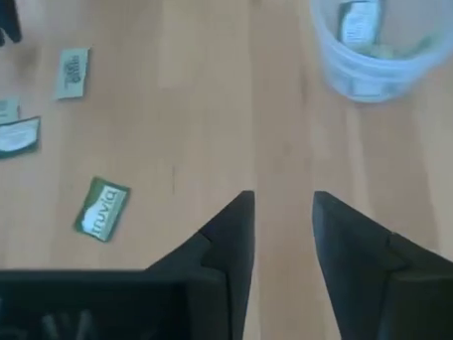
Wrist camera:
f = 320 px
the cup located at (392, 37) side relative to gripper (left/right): Right
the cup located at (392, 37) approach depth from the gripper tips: 0.203 metres
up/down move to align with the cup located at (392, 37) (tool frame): Up by 0.058 metres
